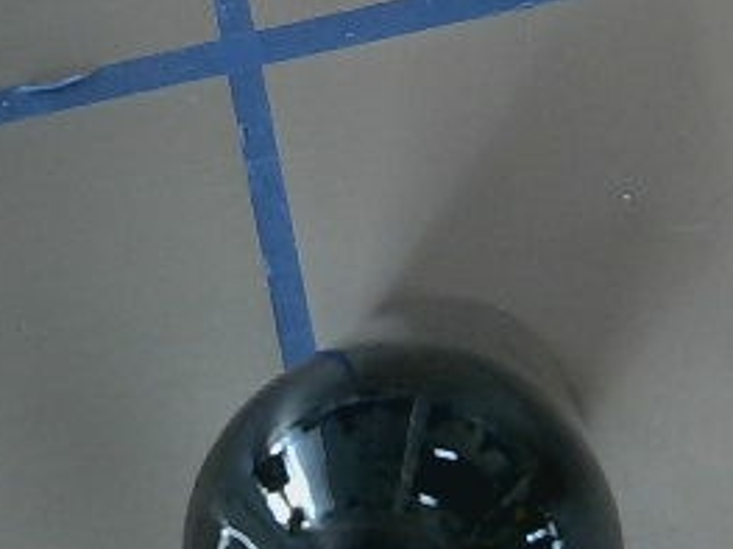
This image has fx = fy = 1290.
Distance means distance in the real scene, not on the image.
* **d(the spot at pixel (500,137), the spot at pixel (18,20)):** 141 mm
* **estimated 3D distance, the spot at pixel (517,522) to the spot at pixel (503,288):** 165 mm
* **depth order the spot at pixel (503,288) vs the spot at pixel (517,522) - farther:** the spot at pixel (503,288)
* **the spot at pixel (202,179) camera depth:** 363 mm
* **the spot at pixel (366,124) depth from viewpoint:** 357 mm
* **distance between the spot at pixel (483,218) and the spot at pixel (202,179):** 80 mm
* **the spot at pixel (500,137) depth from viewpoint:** 353 mm
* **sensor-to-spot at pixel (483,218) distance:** 355 mm
